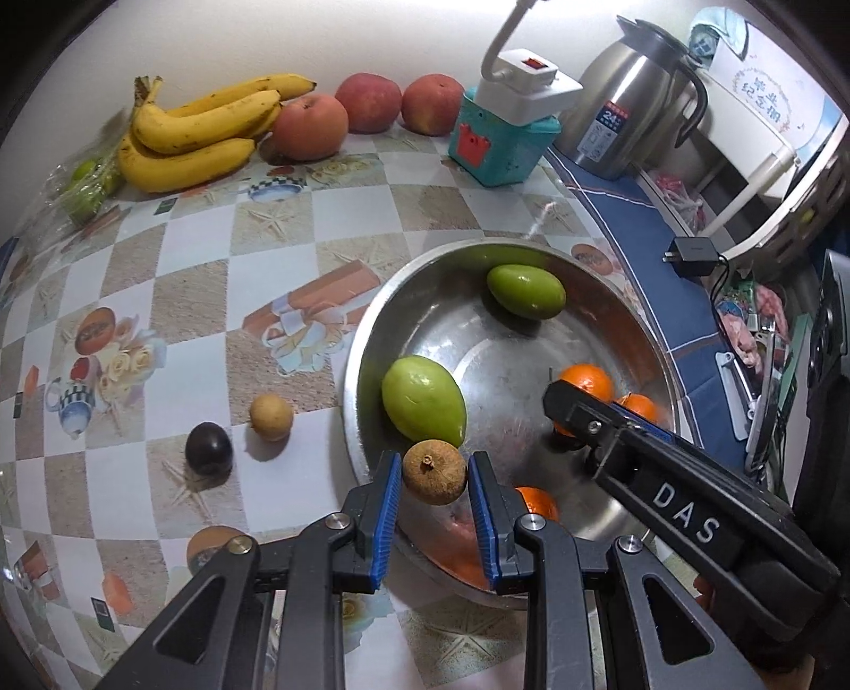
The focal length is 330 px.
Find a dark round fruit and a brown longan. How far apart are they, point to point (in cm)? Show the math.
Dark round fruit: at (209, 449), depth ≈ 13.4 cm
Brown longan: at (434, 473), depth ≈ 11.6 cm
Gap in the image plane ≈ 11.3 cm
Depth gap = 13.4 - 11.6 = 1.8 cm
Total distance = √(gap in the image plane² + depth gap²) = √(11.3² + 1.8²) = 11.4 cm
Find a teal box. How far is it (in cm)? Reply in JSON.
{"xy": [500, 144], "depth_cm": 22.9}
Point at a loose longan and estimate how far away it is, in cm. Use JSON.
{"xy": [271, 417], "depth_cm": 14.6}
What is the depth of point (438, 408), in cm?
15.6
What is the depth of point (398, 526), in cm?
13.3
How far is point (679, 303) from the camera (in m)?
0.30
